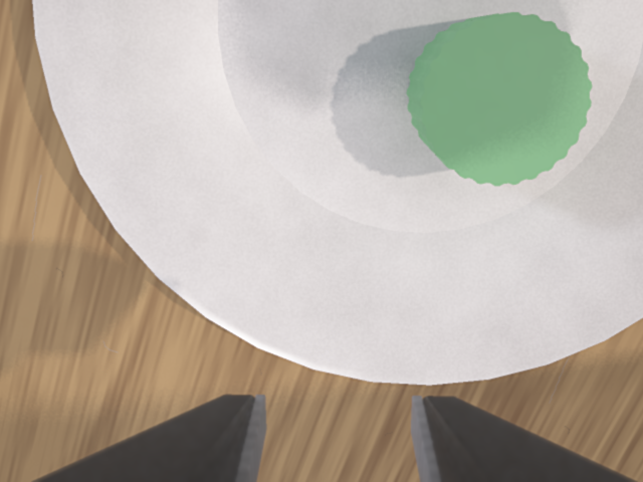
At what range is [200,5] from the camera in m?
0.173

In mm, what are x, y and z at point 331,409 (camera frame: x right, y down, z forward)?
(3, 60, 219)

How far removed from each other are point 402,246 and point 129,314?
0.310ft

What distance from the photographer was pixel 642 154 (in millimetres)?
182

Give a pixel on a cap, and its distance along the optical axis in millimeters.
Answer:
(499, 96), 153 millimeters

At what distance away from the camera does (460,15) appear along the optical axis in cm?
17.5

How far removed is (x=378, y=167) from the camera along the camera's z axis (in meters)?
0.188

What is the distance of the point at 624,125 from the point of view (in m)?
0.182

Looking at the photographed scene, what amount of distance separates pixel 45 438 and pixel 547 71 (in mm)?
206

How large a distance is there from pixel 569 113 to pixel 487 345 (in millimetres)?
76

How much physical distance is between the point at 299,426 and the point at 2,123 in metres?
0.140

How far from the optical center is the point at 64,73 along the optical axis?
0.549 feet

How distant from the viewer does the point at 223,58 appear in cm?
17.9

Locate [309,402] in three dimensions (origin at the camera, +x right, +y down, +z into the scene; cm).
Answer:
(-0.4, 5.7, 21.9)

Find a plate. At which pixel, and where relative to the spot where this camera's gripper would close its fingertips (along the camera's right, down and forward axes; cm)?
(353, 205), offset (0.7, -4.0, 8.9)

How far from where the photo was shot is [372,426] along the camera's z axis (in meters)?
0.221
